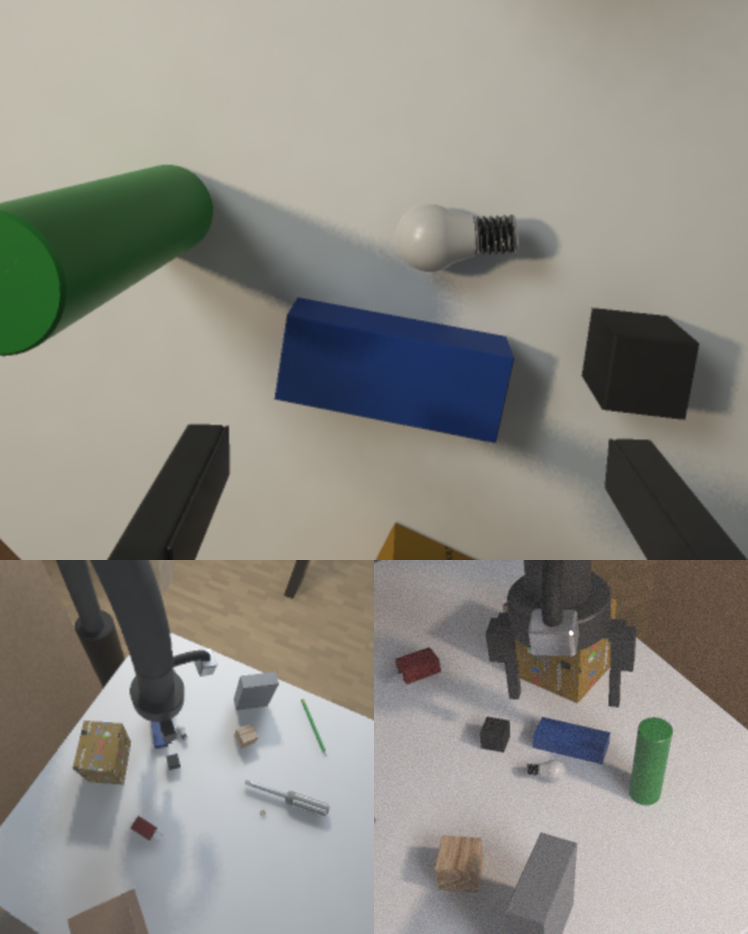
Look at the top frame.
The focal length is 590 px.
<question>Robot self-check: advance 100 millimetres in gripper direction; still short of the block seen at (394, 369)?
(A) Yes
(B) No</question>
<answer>B</answer>
